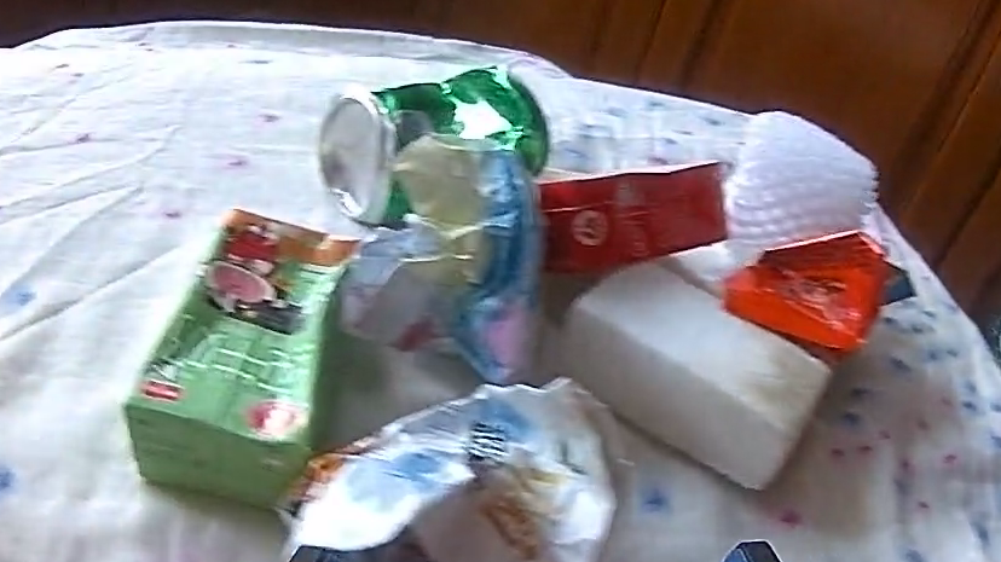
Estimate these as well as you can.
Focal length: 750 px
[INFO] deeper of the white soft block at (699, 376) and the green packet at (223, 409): white soft block
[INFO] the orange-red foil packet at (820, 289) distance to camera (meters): 0.25
